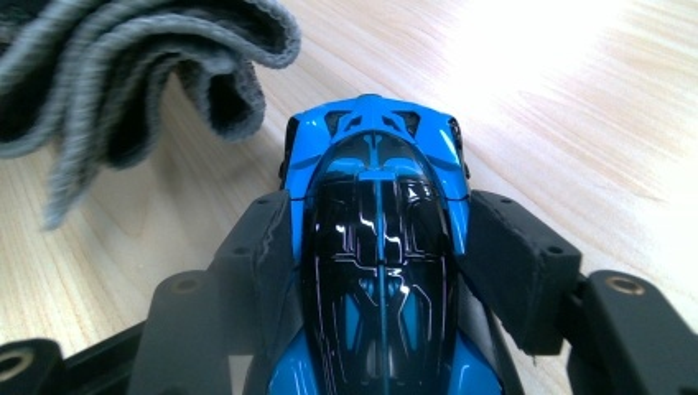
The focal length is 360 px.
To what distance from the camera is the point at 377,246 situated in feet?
0.272

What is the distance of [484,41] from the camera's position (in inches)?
8.24

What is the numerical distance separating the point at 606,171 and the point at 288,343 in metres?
0.149

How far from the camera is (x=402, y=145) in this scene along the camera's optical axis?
0.377 feet

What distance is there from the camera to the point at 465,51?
8.04 inches

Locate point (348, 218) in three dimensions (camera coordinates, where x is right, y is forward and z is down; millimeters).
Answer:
(0, 88, 5)

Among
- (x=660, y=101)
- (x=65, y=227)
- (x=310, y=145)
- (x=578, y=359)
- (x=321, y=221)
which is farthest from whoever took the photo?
(x=660, y=101)

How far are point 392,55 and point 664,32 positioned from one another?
161mm

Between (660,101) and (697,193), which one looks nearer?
(697,193)

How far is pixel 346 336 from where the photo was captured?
76 mm

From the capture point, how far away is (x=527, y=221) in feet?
0.247

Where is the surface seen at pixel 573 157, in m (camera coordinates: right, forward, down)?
(0.099, 0.157, -0.018)

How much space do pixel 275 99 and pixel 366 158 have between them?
0.095 meters

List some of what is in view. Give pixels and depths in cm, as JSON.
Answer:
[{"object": "car", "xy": [379, 188], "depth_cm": 9.2}]

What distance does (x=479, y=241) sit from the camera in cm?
8.3

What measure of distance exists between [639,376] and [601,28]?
0.238 metres

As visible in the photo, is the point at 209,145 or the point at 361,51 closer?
the point at 209,145

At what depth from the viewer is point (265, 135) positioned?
169 mm
